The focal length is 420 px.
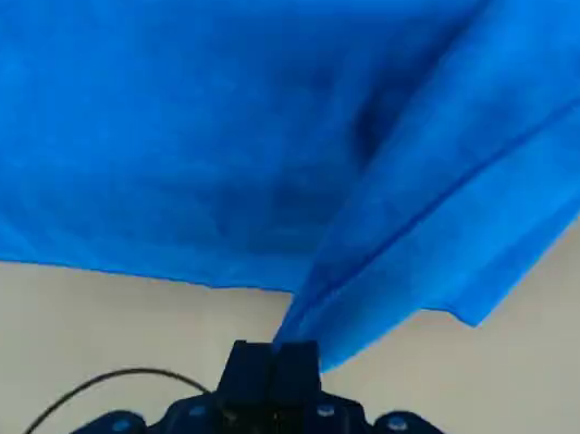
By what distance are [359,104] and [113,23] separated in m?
0.145

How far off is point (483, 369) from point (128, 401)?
14.10 inches

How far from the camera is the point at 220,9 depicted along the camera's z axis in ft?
0.750

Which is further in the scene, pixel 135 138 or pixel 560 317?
pixel 560 317

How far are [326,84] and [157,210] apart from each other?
0.477ft

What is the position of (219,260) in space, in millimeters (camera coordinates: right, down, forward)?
(-54, 33, 323)

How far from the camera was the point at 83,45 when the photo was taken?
9.52 inches

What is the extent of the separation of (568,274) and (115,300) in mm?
372

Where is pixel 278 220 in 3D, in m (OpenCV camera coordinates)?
(-0.008, 0.002, 0.299)

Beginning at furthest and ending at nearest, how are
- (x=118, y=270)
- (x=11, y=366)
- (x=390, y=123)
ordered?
(x=11, y=366), (x=118, y=270), (x=390, y=123)

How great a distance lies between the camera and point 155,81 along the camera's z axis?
251 mm

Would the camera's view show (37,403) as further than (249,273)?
Yes

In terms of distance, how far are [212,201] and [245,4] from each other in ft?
0.413

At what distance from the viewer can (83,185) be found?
290 millimetres

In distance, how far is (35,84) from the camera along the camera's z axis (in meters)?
0.255

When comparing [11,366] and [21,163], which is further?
[11,366]

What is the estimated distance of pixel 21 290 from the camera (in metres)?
0.356

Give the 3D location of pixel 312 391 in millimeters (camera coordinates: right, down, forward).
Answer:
(6, 47, 112)

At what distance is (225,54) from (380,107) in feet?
0.311

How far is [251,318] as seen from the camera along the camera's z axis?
0.364 m

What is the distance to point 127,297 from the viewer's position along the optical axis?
35.6 centimetres

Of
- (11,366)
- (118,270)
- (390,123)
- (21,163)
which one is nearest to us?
(390,123)

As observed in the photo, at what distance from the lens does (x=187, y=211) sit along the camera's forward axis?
0.980ft
